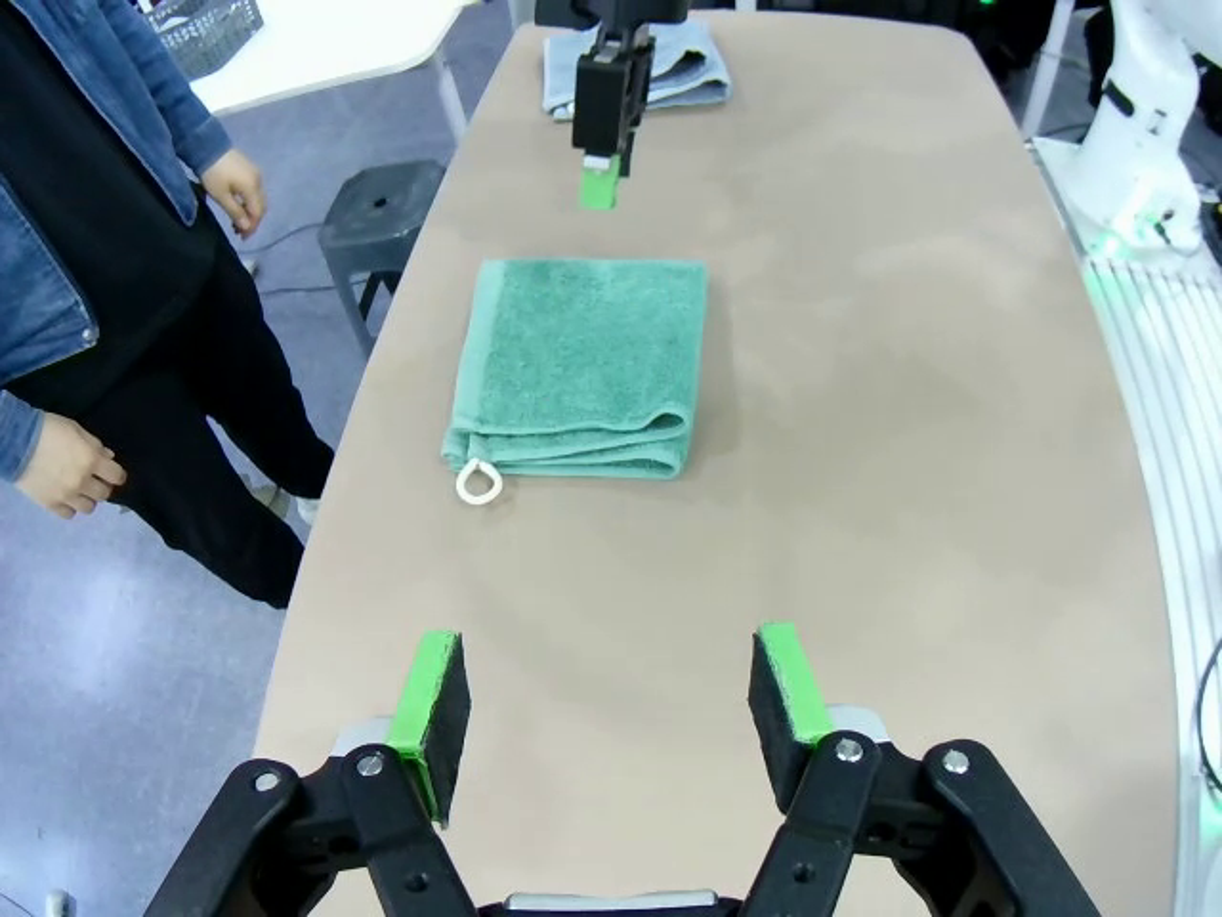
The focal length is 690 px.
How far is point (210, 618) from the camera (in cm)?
141.4
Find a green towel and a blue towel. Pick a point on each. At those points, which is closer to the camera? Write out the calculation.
Green towel: pixel (581, 369), depth ≈ 49.4 cm
Blue towel: pixel (699, 77), depth ≈ 62.3 cm
Comparison: 49.4 < 62.3
Answer: green towel
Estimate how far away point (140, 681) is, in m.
1.354
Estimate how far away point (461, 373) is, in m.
0.487
